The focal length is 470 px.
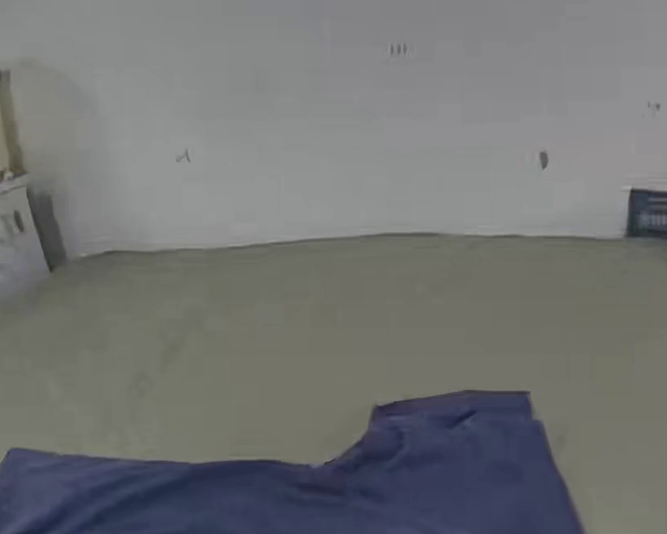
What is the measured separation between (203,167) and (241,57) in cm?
32.5

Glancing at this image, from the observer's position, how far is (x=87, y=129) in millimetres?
1397

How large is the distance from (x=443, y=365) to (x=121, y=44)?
52.71 inches

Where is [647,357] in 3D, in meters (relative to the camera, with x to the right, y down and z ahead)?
(0.385, 0.094, 0.476)

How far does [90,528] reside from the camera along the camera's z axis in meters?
0.349

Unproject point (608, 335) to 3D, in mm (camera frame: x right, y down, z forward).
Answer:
(365, 77, 544)

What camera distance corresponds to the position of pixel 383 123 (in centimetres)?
113.9

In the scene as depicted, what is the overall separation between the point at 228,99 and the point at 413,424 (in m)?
1.084

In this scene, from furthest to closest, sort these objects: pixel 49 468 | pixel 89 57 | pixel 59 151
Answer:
pixel 59 151, pixel 89 57, pixel 49 468

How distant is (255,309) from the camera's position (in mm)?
785

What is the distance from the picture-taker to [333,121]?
1172 mm

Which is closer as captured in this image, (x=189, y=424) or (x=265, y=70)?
(x=189, y=424)

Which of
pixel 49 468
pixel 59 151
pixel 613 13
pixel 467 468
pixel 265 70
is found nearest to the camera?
pixel 467 468

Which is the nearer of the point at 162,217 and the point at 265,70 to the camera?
the point at 265,70

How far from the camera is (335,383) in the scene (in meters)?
0.528

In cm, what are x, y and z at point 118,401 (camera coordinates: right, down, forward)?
(-28.7, 15.9, 55.9)

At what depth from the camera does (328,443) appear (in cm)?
42.6

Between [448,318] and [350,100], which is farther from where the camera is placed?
[350,100]

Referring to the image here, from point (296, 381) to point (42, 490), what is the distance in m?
0.323

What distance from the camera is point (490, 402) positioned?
0.435 meters

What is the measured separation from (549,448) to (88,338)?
0.772m

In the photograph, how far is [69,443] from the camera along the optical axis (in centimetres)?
48.8

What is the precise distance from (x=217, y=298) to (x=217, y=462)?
0.482 meters
